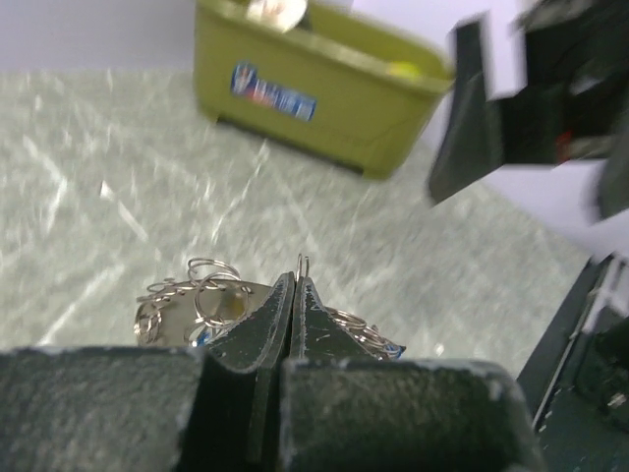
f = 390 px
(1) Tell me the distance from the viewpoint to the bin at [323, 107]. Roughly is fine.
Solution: The depth is 52 centimetres.
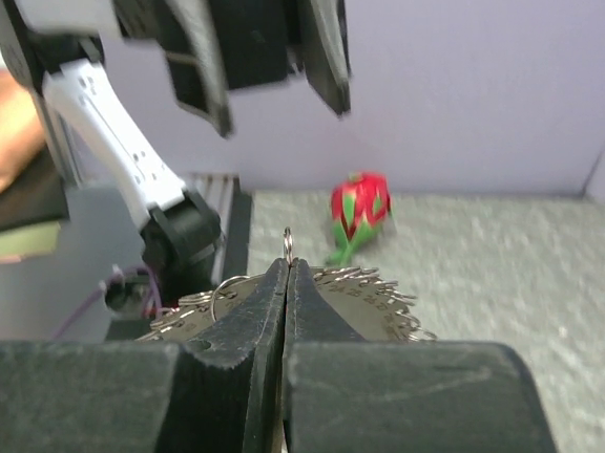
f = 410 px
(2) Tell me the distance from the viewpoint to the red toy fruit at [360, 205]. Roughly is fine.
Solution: The depth is 63 centimetres.
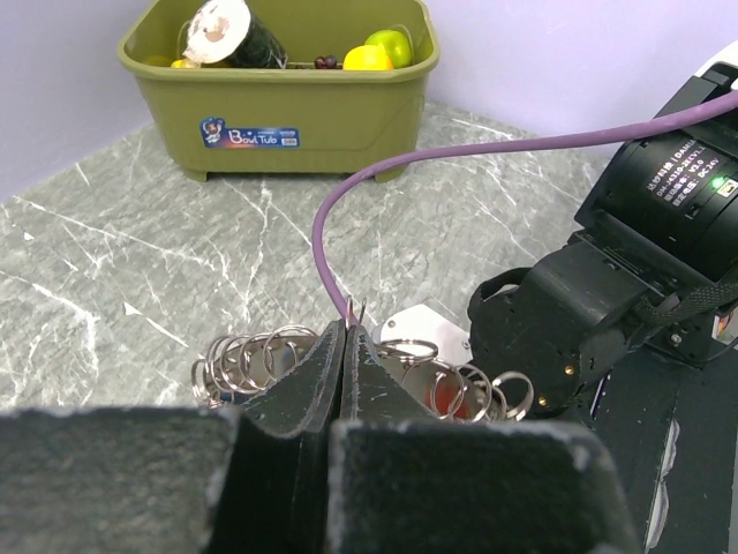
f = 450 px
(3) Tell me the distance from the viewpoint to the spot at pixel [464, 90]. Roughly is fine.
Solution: The depth is 81 centimetres.
